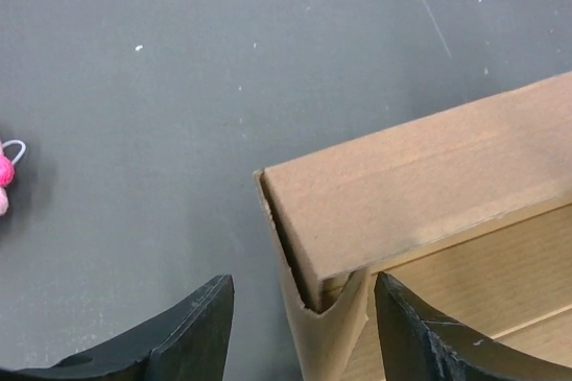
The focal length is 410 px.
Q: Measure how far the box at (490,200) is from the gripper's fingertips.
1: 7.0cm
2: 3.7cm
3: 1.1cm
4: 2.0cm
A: 1
